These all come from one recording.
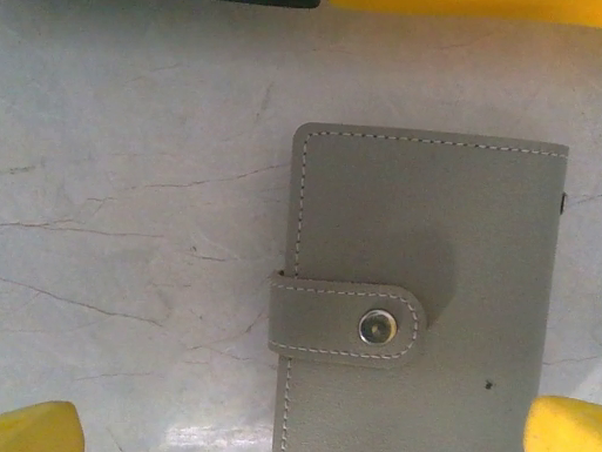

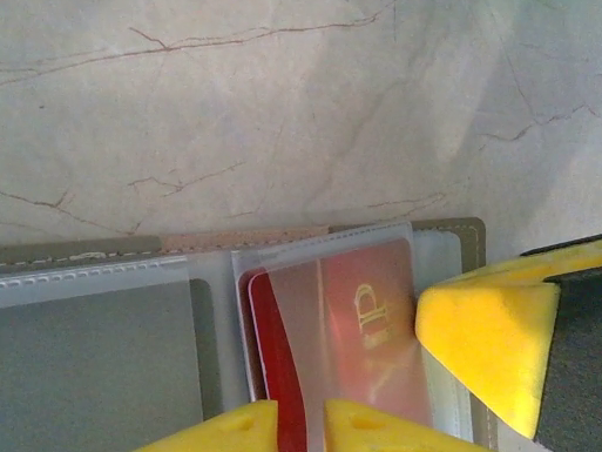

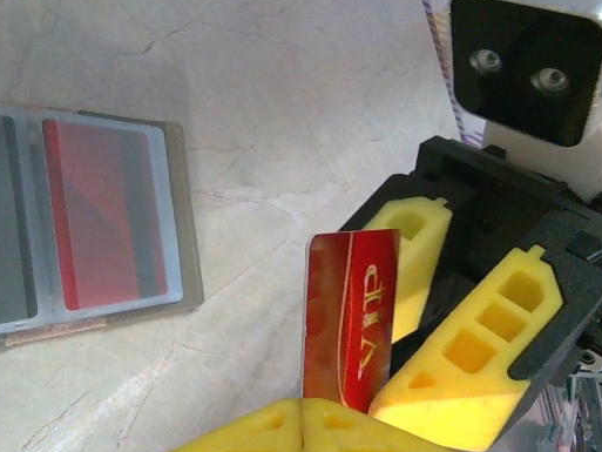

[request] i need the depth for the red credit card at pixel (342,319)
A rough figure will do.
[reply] 103mm
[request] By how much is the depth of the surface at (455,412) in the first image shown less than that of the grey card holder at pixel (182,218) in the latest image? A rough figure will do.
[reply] 130mm
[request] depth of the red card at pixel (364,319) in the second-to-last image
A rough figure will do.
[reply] 116mm
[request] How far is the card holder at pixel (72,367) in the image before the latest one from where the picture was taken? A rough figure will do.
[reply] 82mm
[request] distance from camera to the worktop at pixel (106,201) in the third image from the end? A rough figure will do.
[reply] 139mm
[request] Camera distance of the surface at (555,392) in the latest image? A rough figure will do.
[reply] 860mm
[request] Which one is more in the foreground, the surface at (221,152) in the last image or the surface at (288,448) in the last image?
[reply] The surface at (288,448) in the last image
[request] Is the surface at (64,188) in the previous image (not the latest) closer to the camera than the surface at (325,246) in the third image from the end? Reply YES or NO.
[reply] YES
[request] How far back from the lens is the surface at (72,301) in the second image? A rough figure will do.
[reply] 84mm
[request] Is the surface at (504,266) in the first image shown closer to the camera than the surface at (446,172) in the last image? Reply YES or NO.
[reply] YES
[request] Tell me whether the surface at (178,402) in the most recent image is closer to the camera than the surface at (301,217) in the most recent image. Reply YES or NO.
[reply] YES
